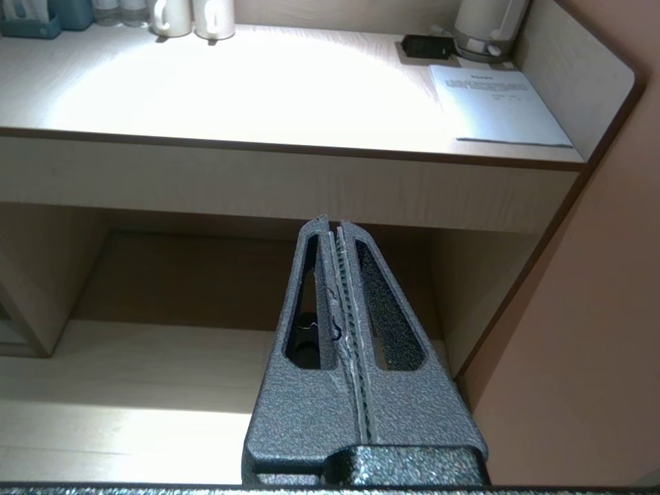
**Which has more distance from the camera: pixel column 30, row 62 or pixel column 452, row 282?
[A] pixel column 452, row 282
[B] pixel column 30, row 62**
[A]

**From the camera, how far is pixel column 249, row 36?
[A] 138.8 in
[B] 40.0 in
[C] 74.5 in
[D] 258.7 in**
[B]

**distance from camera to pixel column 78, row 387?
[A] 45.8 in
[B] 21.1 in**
[A]

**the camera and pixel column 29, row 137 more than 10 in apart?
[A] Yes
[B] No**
[A]

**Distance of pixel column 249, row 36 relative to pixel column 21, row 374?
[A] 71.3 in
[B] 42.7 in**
[B]

